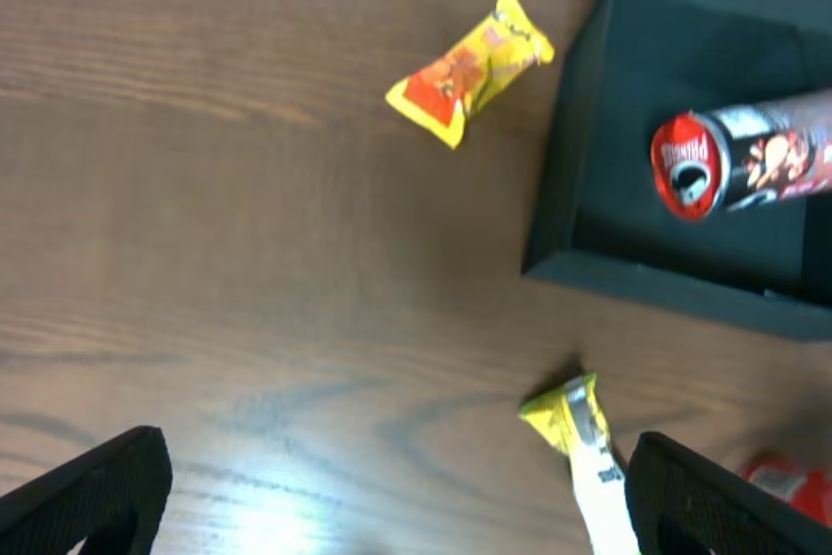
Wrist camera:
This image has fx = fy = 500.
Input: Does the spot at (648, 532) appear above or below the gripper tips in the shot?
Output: Below
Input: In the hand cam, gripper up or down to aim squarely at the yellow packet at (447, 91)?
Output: Up
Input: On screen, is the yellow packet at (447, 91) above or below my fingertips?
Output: Above
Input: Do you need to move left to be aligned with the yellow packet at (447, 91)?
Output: No
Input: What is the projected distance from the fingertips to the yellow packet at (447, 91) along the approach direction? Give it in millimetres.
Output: About 301 mm
